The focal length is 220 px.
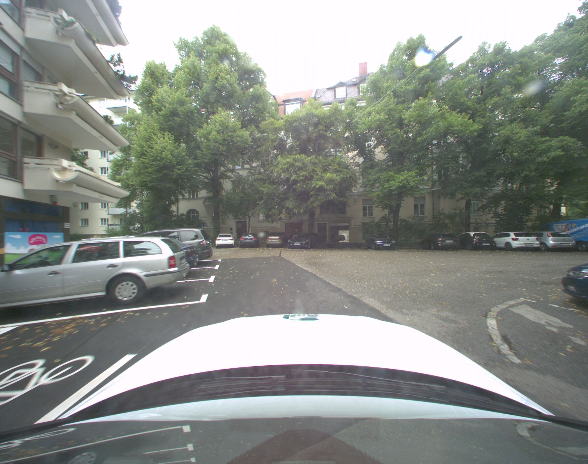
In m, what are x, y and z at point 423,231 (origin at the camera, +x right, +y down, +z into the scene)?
(12.69, 0.06, 22.29)

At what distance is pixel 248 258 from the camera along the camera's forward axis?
12142 mm

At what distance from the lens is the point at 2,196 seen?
23.7 feet

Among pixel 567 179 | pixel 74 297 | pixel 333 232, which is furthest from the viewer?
pixel 333 232

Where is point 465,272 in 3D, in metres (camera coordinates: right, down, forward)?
(5.76, 1.44, 7.58)

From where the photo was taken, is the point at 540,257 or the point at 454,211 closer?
the point at 540,257

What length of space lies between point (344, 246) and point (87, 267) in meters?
20.9

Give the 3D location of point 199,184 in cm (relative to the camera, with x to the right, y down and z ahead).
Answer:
(-928, -430, 2063)

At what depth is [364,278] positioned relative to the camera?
676 centimetres

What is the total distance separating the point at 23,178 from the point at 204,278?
303 inches

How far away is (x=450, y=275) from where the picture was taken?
7111 mm

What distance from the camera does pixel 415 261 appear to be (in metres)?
10.2

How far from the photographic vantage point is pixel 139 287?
16.0 ft

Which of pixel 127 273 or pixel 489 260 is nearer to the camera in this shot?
pixel 127 273

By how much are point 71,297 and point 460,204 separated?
31166 millimetres

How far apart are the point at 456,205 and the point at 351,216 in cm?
1164

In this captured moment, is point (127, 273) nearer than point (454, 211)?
Yes

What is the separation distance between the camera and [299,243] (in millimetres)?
18800

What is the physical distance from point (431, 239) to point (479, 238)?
124 inches

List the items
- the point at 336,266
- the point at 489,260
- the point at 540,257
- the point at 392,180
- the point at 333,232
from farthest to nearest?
the point at 333,232 → the point at 392,180 → the point at 540,257 → the point at 489,260 → the point at 336,266

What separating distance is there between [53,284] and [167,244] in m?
2.12

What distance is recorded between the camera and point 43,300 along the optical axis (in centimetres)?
434

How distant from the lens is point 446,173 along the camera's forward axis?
2231 centimetres
